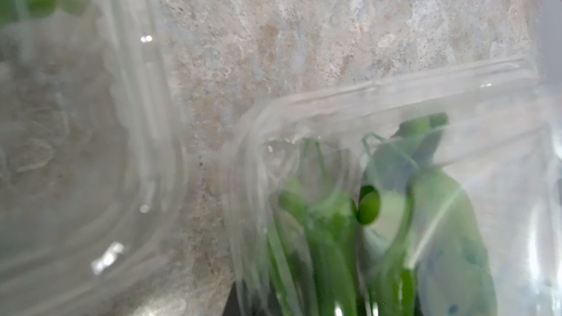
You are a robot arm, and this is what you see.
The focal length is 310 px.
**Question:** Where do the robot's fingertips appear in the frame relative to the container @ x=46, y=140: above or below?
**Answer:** below

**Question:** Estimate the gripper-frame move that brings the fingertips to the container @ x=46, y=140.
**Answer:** 6.2 cm left, then 4.0 cm up, then 1.8 cm forward

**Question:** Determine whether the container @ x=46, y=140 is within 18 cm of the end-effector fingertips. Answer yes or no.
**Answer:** yes

